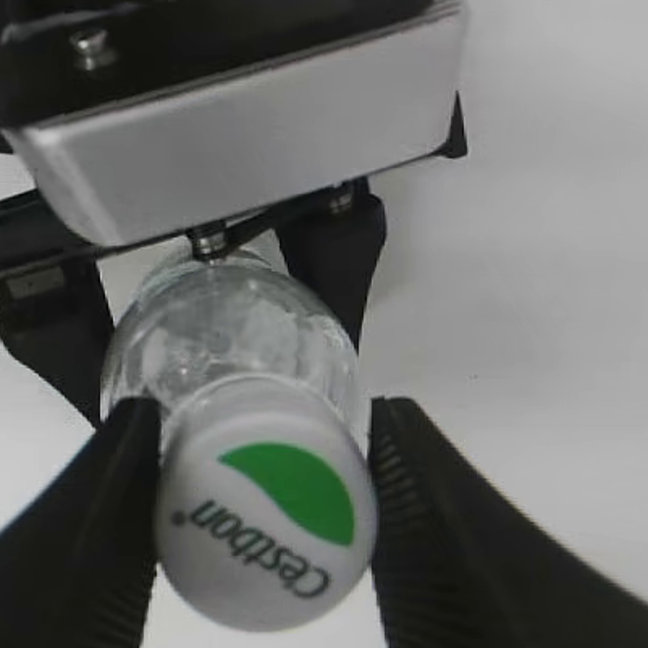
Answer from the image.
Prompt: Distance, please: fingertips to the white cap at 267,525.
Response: About 1.5 centimetres.

